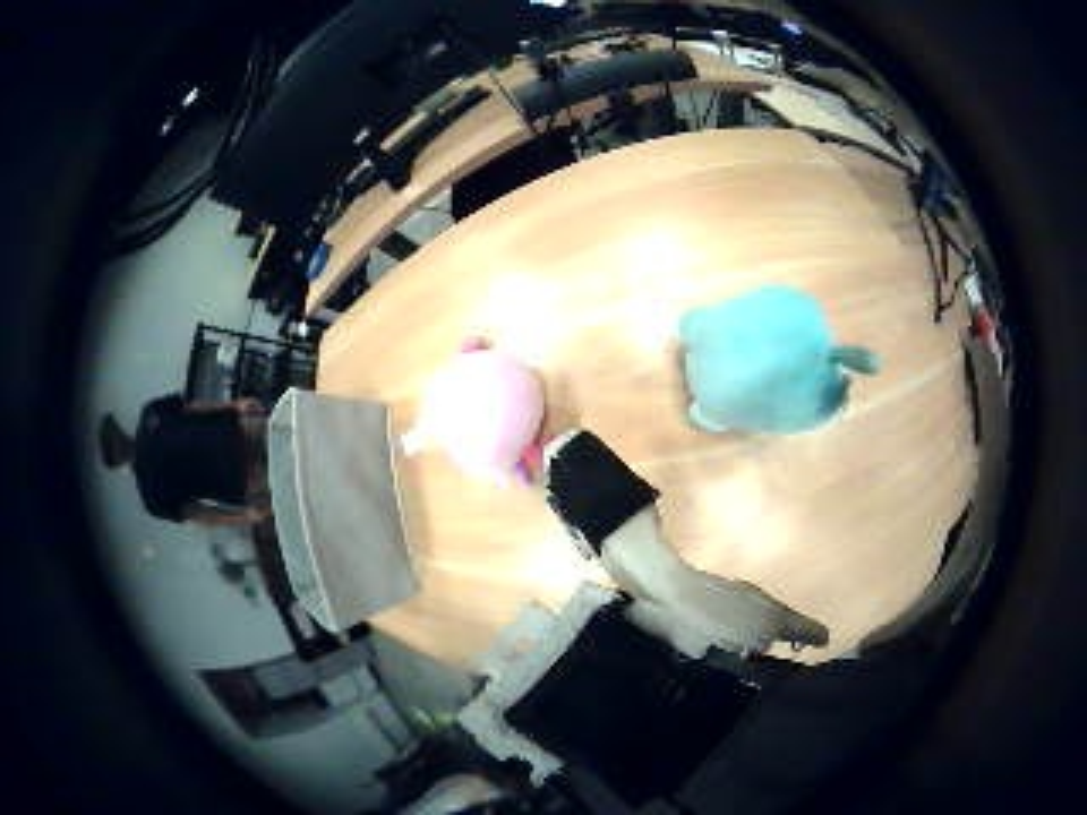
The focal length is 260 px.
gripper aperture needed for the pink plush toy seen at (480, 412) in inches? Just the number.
4.3

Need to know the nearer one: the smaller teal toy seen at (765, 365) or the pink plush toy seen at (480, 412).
smaller teal toy

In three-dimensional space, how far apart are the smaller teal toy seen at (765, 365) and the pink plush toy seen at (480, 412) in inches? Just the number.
8.2

